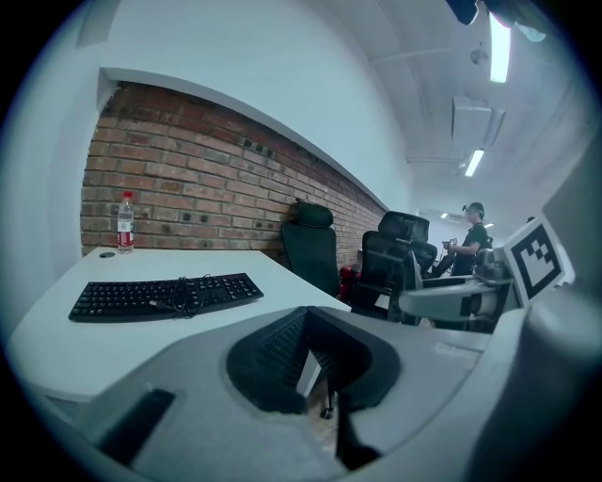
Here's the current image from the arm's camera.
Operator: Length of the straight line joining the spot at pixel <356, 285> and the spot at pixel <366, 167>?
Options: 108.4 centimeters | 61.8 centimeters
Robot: 108.4 centimeters
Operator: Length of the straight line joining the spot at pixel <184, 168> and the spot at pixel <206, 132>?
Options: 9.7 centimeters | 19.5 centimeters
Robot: 19.5 centimeters
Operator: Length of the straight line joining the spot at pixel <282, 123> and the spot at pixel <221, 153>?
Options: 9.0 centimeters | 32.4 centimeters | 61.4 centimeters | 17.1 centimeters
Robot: 32.4 centimeters
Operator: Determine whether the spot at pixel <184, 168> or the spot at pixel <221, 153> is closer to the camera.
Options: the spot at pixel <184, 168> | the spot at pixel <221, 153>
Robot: the spot at pixel <184, 168>
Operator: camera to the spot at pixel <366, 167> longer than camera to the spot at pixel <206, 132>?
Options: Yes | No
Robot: Yes
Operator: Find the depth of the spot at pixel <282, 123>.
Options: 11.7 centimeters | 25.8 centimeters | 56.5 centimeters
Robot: 56.5 centimeters
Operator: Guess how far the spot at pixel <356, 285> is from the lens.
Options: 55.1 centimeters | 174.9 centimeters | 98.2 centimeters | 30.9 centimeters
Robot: 98.2 centimeters
